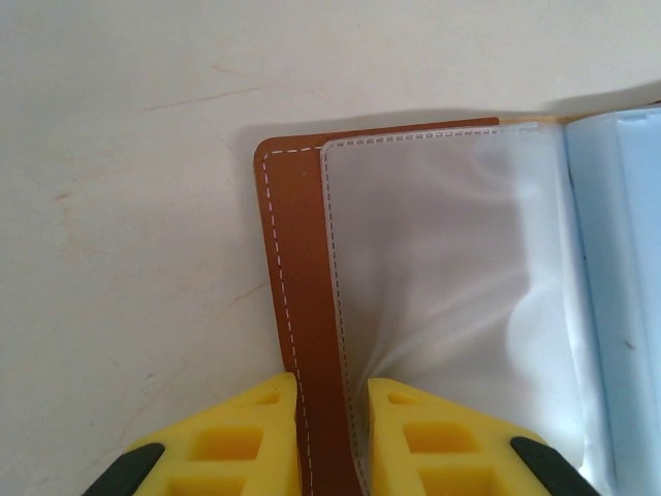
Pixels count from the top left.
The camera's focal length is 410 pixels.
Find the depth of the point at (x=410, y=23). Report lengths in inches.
4.0 in.

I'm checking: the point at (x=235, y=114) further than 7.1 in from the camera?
No.

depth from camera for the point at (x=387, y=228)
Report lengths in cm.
9.7 cm.

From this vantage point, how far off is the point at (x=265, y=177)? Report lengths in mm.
95 mm.

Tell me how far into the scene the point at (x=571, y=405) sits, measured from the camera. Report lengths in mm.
101 mm.

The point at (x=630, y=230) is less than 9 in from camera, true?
Yes.

